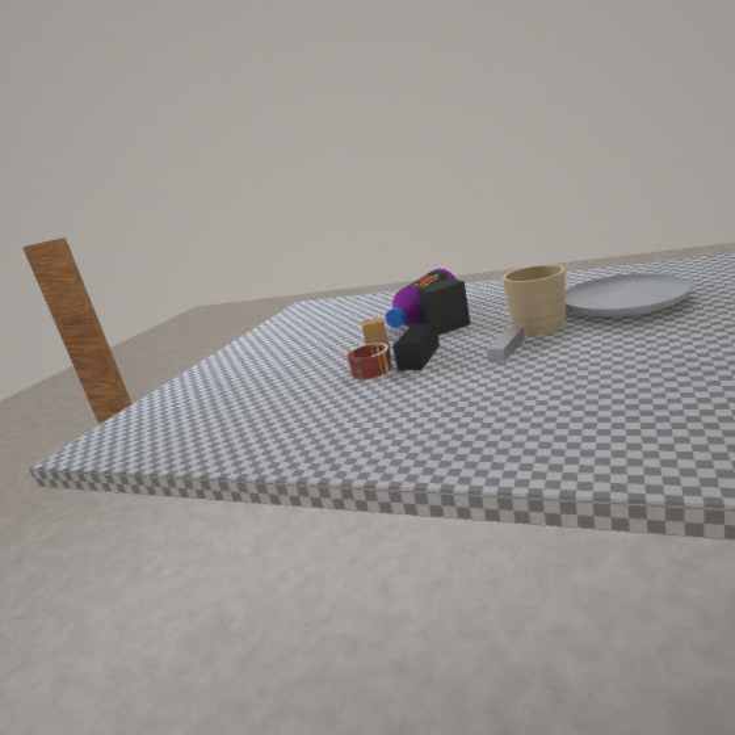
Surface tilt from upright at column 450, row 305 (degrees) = 0 degrees
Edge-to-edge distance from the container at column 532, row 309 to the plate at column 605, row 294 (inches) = 0.3 in
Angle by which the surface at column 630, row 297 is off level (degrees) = 0 degrees
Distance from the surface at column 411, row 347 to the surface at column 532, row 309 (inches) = 6.9 in
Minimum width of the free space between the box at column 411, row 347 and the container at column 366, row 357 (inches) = 0.5 in
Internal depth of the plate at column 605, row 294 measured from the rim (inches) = 0.7 in
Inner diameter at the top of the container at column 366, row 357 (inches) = 2.0 in
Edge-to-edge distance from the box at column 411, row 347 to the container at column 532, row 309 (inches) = 4.1 in
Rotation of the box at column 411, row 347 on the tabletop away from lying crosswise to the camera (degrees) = 67 degrees
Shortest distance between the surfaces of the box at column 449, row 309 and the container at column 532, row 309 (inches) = 2.8 in
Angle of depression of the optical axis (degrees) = 20 degrees
